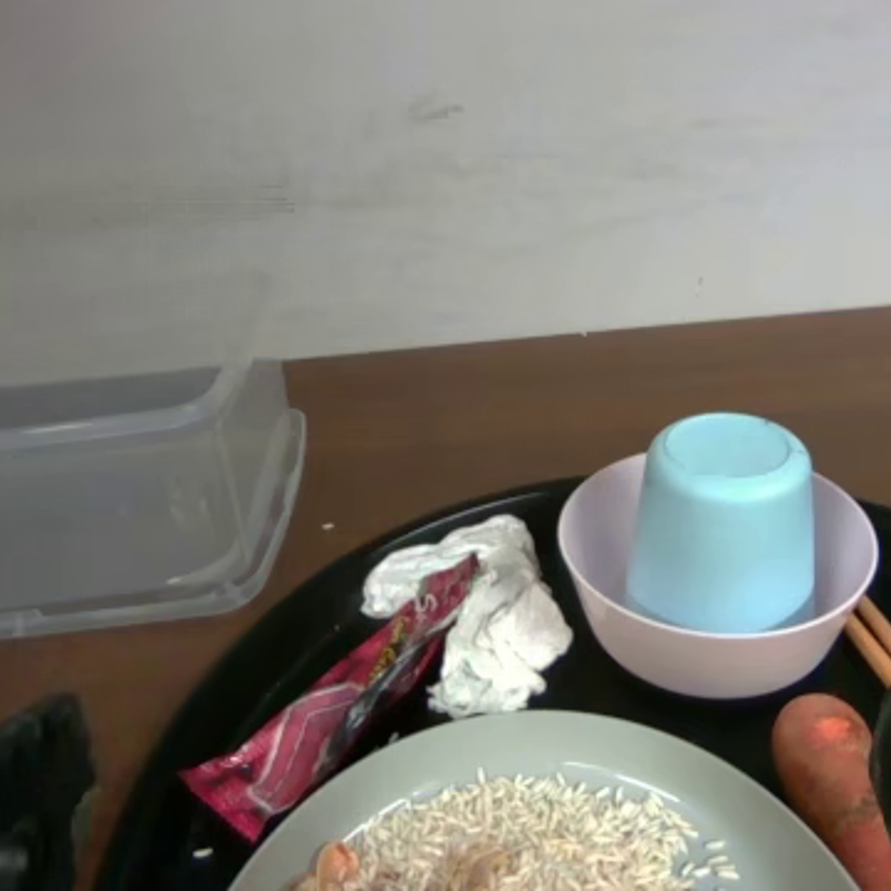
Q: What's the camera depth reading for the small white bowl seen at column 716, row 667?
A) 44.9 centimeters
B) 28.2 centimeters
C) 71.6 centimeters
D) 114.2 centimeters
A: B) 28.2 centimeters
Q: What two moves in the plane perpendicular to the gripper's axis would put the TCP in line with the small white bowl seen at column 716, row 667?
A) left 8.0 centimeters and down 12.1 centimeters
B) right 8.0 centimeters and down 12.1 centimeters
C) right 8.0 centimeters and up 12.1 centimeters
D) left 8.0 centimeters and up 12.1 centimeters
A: B) right 8.0 centimeters and down 12.1 centimeters
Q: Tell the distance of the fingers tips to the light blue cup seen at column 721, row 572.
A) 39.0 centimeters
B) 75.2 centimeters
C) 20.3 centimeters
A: C) 20.3 centimeters
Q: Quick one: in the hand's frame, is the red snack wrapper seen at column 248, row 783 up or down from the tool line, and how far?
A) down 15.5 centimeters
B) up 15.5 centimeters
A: A) down 15.5 centimeters
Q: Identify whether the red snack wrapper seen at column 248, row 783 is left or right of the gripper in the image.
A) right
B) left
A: B) left
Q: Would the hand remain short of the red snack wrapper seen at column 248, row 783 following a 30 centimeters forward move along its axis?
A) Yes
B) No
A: B) No
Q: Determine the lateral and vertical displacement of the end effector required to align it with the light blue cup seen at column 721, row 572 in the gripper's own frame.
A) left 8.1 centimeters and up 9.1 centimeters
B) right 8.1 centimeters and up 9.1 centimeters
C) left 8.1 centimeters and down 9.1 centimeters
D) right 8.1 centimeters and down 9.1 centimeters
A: D) right 8.1 centimeters and down 9.1 centimeters
